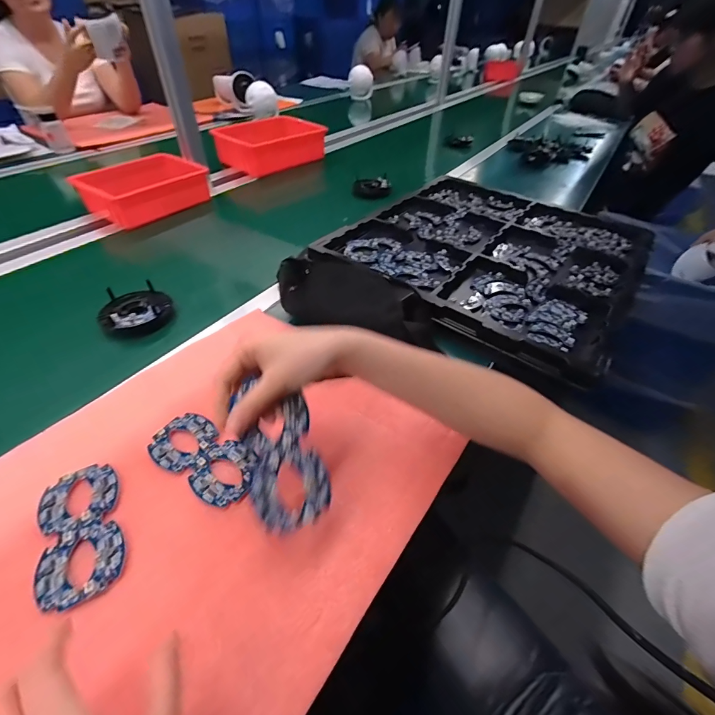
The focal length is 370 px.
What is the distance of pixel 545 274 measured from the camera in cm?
67.6

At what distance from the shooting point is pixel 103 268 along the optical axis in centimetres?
80.3

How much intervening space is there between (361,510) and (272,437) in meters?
0.13

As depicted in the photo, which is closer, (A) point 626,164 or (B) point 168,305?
(B) point 168,305

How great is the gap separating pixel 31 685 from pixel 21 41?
74.05 inches

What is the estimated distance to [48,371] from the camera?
80.2cm

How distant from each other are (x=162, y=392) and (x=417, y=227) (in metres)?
0.60

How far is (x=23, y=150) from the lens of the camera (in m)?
1.09

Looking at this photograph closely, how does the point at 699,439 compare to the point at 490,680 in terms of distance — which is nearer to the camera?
the point at 490,680

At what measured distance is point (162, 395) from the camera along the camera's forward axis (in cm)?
46.0

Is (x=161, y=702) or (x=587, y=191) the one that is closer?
(x=161, y=702)

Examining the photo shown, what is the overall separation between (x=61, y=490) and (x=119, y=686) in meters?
0.19

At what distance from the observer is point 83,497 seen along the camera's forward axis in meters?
0.36

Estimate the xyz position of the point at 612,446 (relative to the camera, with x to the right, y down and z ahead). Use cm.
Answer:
(21.6, 7.6, 31.0)

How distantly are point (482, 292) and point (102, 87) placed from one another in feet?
5.68

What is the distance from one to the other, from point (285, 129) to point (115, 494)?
4.005 feet

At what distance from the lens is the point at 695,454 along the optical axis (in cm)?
145.4

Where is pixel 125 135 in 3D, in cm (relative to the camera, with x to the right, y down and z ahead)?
(-84.2, -80.6, 132.5)

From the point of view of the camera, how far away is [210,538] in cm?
34.3

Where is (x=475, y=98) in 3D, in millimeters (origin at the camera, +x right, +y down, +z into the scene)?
(715, -1574, 2222)

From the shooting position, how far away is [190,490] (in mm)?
370

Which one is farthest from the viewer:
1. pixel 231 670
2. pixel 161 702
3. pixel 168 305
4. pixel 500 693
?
pixel 168 305

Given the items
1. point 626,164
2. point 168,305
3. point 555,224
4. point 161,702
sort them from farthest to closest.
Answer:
point 626,164
point 555,224
point 168,305
point 161,702
